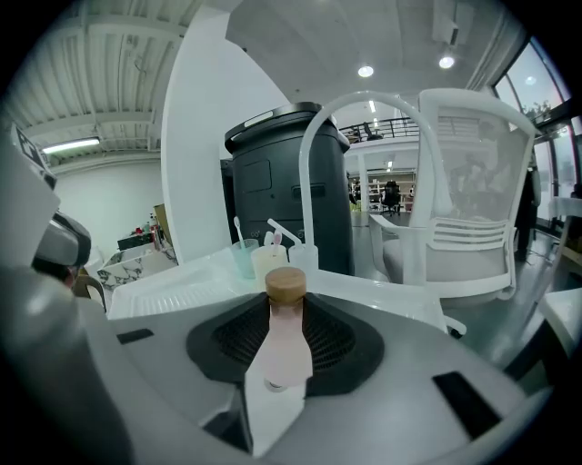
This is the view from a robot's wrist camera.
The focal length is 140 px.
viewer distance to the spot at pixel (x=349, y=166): 505 centimetres
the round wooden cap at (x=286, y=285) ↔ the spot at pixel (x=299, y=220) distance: 43 centimetres
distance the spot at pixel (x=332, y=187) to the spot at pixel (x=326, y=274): 31 centimetres
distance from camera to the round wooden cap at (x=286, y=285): 10 centimetres
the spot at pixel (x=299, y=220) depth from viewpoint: 52 centimetres
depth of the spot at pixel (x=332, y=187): 47 centimetres
